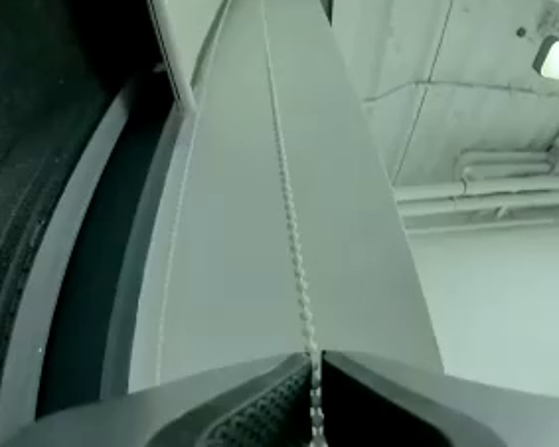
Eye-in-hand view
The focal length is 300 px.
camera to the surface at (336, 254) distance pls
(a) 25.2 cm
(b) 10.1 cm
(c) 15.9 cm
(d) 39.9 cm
(a) 25.2 cm
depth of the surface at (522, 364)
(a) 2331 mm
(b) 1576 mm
(b) 1576 mm
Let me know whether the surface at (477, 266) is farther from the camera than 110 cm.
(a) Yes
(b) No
(a) Yes
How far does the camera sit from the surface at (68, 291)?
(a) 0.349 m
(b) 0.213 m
(b) 0.213 m
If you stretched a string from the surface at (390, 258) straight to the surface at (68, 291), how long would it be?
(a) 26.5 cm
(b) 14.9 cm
(a) 26.5 cm
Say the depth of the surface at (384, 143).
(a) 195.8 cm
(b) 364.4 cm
(a) 195.8 cm
